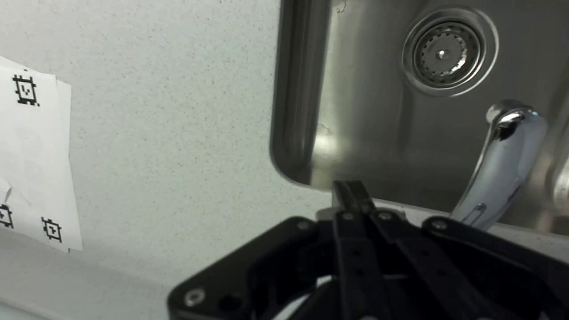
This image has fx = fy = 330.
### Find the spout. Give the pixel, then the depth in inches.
(502, 165), 7.2 in

